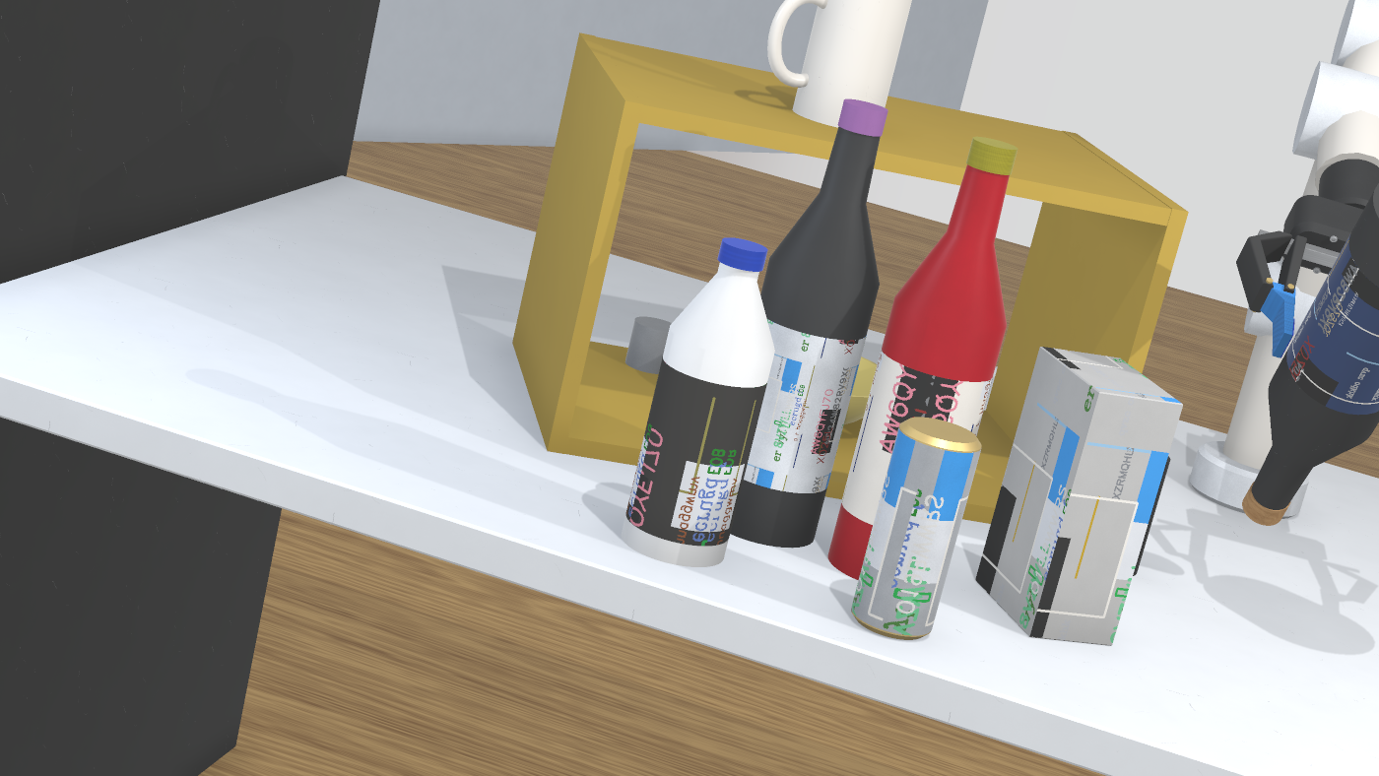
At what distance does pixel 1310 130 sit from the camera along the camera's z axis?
183.2 centimetres

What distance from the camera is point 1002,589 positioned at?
1683 millimetres

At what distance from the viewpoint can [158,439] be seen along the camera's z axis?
1651mm

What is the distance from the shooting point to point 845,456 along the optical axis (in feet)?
6.21

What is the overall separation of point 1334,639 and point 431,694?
1348 mm

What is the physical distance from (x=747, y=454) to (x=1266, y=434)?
601 millimetres

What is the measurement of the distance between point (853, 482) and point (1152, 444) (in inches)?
7.85

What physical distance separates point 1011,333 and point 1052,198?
0.32 meters

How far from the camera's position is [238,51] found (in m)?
2.15

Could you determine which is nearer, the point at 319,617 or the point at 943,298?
the point at 943,298

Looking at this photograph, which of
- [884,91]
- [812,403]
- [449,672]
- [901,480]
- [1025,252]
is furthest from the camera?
[1025,252]

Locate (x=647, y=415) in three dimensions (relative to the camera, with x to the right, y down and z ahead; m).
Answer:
(-0.031, 0.020, 1.877)

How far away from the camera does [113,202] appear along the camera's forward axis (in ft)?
6.58

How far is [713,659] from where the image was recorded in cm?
318.1

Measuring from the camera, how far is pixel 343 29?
2.36 meters

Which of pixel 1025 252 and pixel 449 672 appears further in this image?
pixel 1025 252

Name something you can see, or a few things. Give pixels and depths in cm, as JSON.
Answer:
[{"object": "mug", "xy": [841, 54], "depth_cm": 179.6}]

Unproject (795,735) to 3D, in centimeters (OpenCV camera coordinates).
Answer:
(12.7, 41.8, 300.9)
